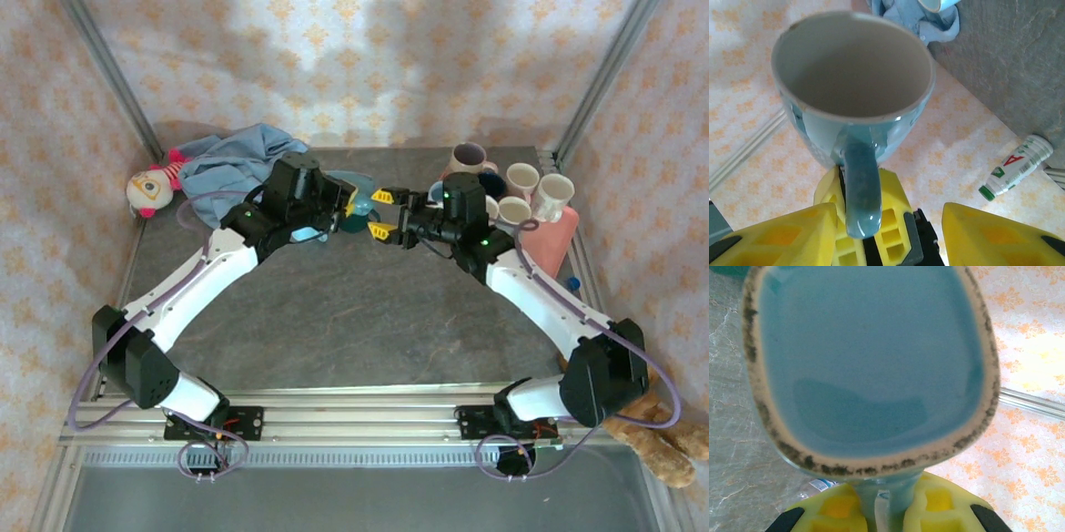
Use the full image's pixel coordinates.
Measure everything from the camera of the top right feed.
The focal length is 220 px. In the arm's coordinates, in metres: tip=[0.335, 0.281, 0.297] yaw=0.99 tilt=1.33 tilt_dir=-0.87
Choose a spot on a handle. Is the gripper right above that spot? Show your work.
Handle: at (862, 194)
Spot straight below the gripper: (890, 212)
Offset right in the picture ≈ -0.014 m
Offset up in the picture ≈ -0.003 m
Picture right, in the arm's axes = (cos(yaw), sin(yaw)) = (cos(0.99), sin(0.99)) = (0.549, 0.836)
Picture up, in the arm's axes = (-sin(yaw), cos(yaw)) = (-0.836, 0.549)
Move = offset right × picture right + offset up × picture up = -0.014 × (0.549, 0.836) + (-0.003) × (-0.836, 0.549) = (-0.005, -0.013) m
New position = tip + move = (0.335, 0.281) + (-0.005, -0.013) = (0.330, 0.268) m
Distance to move = √((-0.005)² + (-0.013)²) = 0.014 m
Lined up (within 0.02 m)? 0.014 < 0.02, so yes
